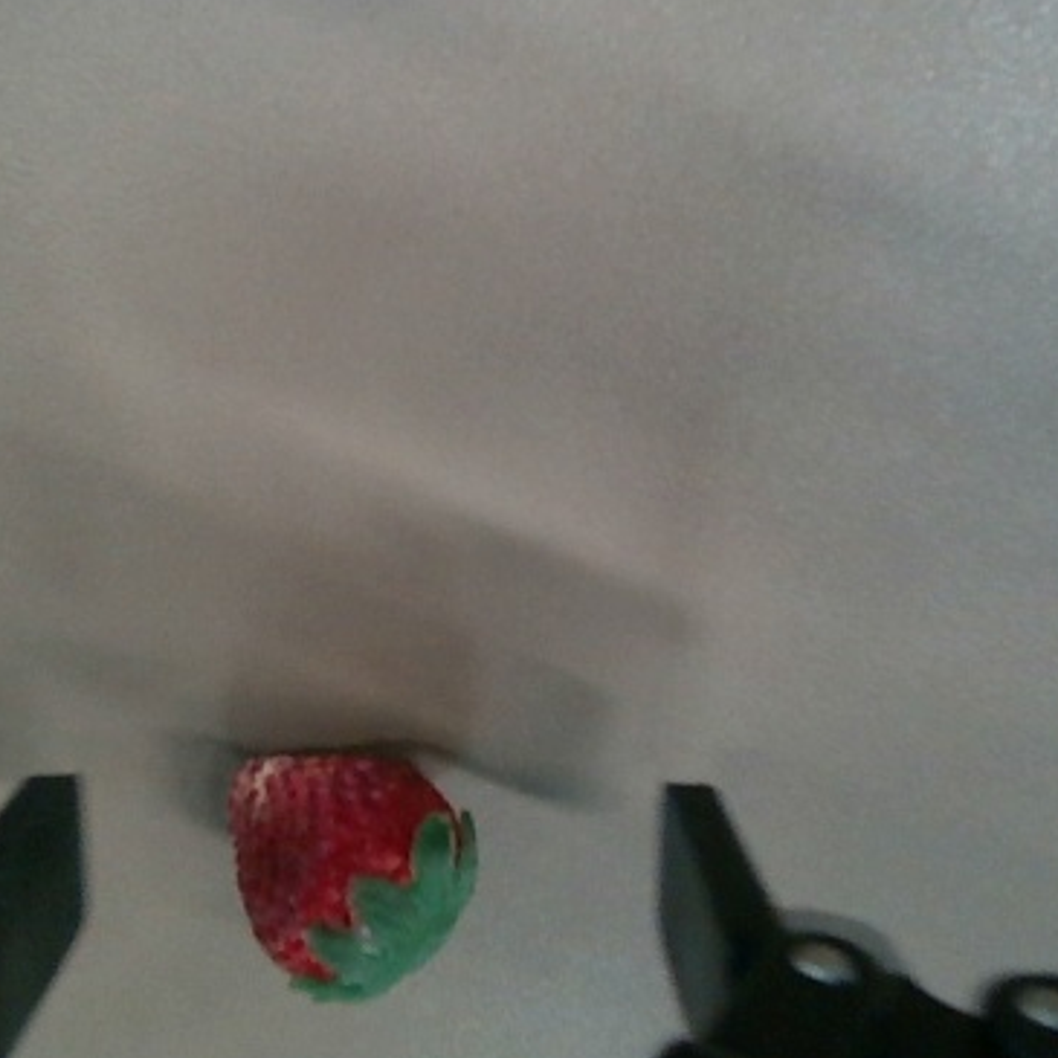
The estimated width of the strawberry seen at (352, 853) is 31 mm.
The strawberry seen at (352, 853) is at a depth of 141 mm.
